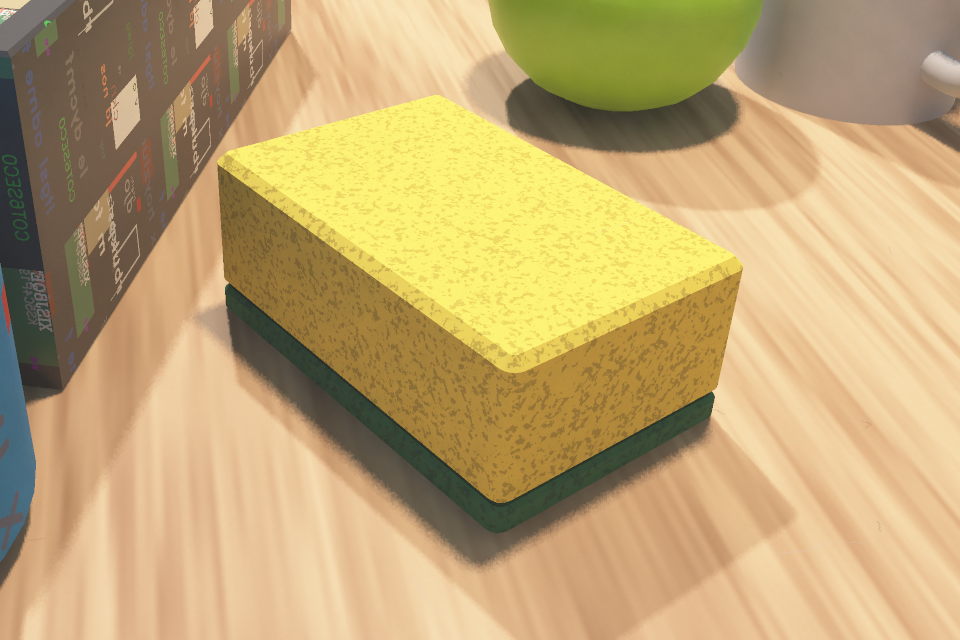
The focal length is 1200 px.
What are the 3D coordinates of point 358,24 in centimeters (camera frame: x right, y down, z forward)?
(-4.2, -10.2, 41.3)

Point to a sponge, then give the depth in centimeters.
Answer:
[475, 300], 20.2 centimeters

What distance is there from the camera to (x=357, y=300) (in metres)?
0.22

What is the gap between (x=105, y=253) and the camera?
0.25 m

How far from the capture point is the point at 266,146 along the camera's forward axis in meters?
0.24

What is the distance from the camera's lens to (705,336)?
0.22 m

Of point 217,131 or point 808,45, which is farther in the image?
point 808,45

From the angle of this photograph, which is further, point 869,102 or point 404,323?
point 869,102

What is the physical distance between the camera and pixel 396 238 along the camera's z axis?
0.22 metres

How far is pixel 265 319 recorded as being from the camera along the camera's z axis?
9.81 inches

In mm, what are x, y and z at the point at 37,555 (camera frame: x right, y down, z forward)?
(-73, 39, 197)

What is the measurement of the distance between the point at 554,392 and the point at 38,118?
10.1 cm

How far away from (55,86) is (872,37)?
241 mm

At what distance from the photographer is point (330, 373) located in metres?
0.23

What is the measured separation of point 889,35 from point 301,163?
20.0 centimetres

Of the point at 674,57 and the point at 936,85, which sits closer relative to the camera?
the point at 674,57

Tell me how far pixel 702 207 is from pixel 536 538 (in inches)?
5.36

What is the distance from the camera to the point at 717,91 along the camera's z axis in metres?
0.38
